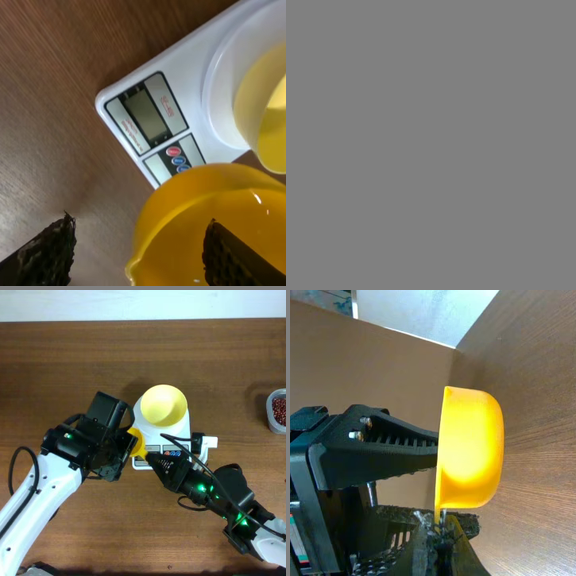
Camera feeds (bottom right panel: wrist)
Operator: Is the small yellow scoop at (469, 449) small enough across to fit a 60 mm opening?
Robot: yes
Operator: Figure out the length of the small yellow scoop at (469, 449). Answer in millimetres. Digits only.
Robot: 44
